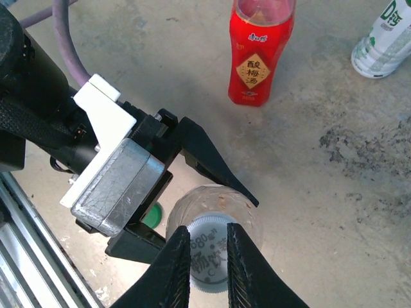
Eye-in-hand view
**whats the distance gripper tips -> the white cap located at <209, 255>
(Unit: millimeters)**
10 mm

